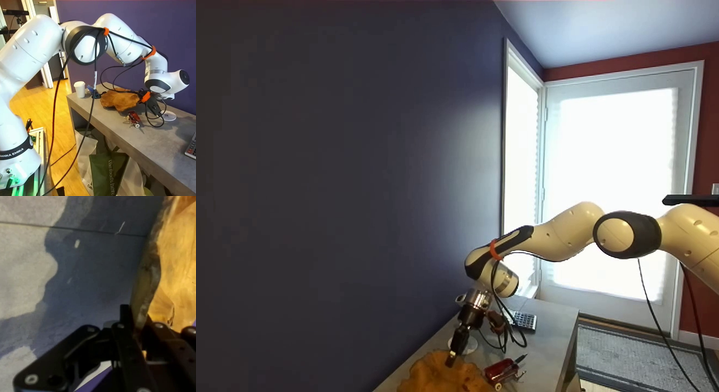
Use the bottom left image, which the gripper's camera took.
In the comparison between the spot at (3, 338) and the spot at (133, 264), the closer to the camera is the spot at (3, 338).
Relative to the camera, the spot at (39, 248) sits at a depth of 129 mm.
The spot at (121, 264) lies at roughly 216 mm from the camera.
